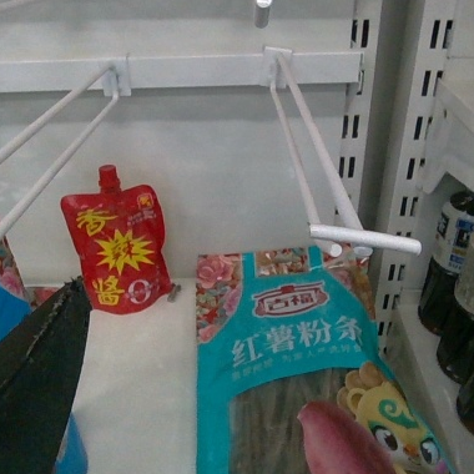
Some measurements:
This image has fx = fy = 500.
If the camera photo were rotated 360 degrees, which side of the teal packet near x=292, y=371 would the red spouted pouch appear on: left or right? left
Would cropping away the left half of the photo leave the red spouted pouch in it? no
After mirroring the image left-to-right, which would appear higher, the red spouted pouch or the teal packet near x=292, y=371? the red spouted pouch
